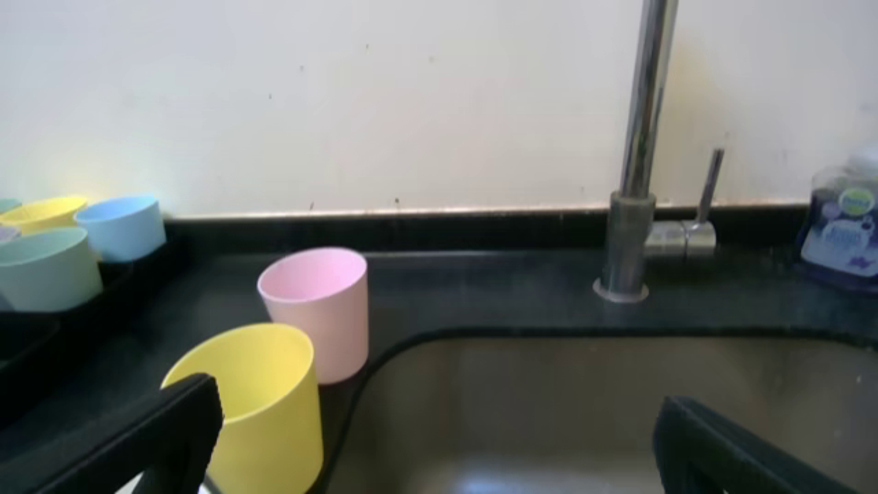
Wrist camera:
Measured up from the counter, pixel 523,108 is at 158 mm.
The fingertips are 168 mm off the counter.
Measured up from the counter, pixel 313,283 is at 65 mm.
